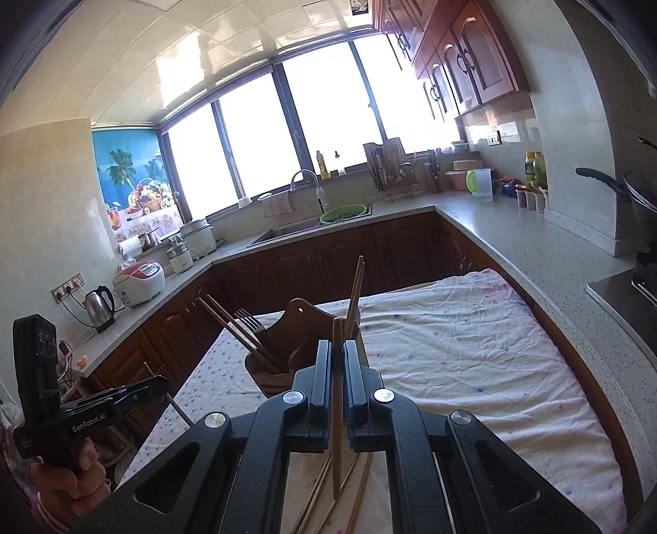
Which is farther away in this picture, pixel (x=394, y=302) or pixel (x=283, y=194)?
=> Pixel (x=283, y=194), it's more distant.
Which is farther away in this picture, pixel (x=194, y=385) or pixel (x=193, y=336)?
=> Pixel (x=193, y=336), it's more distant.
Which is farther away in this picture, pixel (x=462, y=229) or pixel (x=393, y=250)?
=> Pixel (x=393, y=250), it's more distant.
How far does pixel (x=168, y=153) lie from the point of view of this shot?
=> Approximately 1.90 m.
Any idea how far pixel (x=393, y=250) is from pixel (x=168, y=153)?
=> Straight line: 2.33 m.
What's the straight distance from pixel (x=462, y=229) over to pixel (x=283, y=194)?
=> Straight line: 1.41 m.
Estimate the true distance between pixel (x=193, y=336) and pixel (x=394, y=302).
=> I get 1.20 m.
